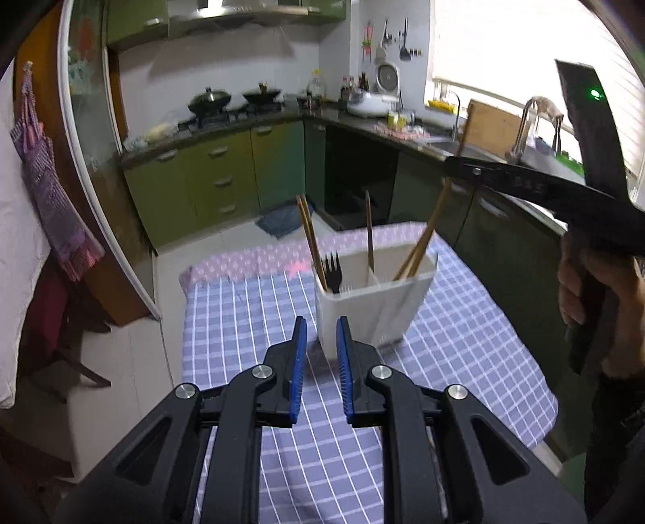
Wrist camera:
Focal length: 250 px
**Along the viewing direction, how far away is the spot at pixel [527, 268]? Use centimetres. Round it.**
The distance between the lens and the spot at pixel [527, 268] is 65 cm.

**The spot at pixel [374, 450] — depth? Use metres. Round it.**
The spot at pixel [374, 450] has a depth from the camera of 0.25 m.

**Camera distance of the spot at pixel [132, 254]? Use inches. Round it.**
In camera coordinates, the spot at pixel [132, 254] has a depth of 43 in.

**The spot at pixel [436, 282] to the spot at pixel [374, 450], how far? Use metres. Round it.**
Straight-line distance, the spot at pixel [436, 282] to the spot at pixel [374, 450]: 0.35 m.

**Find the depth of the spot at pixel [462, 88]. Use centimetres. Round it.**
In this image, the depth of the spot at pixel [462, 88] is roughly 103 cm.

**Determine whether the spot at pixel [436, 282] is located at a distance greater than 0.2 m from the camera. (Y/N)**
Y

